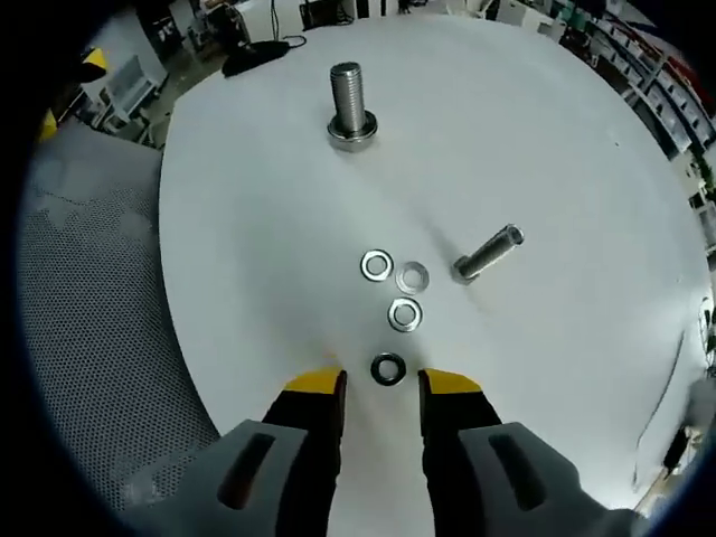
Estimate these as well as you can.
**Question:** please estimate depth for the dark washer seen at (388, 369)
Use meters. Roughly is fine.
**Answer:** Roughly 0.13m

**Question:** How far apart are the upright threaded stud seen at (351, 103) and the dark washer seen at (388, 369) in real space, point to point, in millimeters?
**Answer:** Roughly 165mm

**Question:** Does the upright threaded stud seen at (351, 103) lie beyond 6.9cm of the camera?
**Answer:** Yes

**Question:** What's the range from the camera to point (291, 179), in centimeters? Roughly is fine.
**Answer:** Roughly 16cm

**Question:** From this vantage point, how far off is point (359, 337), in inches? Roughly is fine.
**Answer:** Roughly 5in

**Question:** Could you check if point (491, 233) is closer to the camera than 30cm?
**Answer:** Yes

